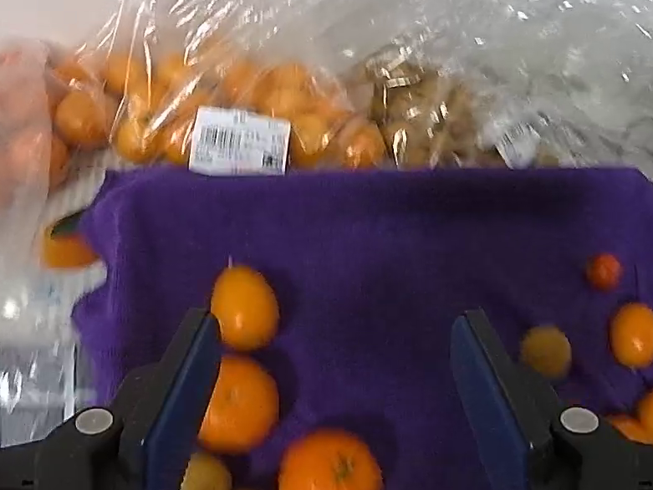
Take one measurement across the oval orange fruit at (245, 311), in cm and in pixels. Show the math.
Physical span ~ 4.1 cm
Opposite edges: (229, 267), (259, 348)
Span in pixels = sqrt((259 - 229)**2 + (348 - 267)**2) = 86 px
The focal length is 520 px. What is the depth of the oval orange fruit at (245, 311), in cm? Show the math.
Depth = focal length * physical span / span in pixels = 520 * 4.1 / 86 = 24.8 cm
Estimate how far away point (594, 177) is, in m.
0.306
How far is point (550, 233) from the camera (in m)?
0.307
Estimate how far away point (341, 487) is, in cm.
17.6
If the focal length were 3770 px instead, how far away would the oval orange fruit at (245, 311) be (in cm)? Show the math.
Depth = focal length * physical span / span in pixels = 3770 * 4.1 / 86 = 179.7 cm
